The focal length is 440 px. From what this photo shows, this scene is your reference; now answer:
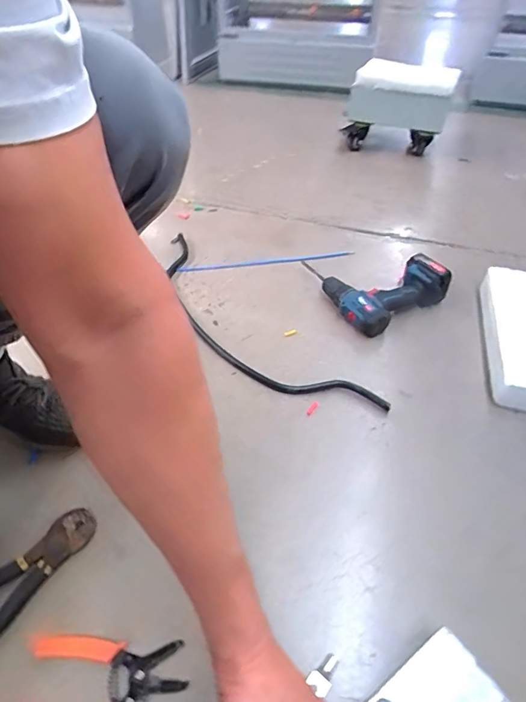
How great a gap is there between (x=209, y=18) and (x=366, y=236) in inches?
66.05

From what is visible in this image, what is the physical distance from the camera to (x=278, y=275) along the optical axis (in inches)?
36.27

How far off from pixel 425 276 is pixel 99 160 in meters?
0.718

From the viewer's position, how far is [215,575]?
0.297 meters

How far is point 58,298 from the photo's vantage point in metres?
0.239

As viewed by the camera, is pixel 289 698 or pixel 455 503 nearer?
pixel 289 698

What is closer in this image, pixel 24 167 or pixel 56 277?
pixel 24 167

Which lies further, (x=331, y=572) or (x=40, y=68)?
(x=331, y=572)

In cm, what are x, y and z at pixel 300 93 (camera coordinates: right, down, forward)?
(15.3, -105.0, 179.4)

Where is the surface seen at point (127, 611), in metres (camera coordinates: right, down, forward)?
(-0.147, 0.284, 0.479)

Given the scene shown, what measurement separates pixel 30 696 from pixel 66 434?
0.284 m

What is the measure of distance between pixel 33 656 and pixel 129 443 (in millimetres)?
341

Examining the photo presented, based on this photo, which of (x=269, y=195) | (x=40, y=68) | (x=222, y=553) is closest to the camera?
(x=40, y=68)

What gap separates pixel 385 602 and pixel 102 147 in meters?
0.521

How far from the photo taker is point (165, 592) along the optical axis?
1.604ft

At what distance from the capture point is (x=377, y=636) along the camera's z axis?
1.530 ft

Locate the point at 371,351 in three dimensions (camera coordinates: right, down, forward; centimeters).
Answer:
(19.1, 0.1, 77.8)

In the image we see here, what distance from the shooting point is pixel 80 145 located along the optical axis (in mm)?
227

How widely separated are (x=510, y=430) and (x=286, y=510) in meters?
0.381

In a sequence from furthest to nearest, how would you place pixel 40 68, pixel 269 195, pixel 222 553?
1. pixel 269 195
2. pixel 222 553
3. pixel 40 68

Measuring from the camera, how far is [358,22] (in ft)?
5.936

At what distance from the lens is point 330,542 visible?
1.780ft

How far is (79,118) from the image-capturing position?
0.714 ft
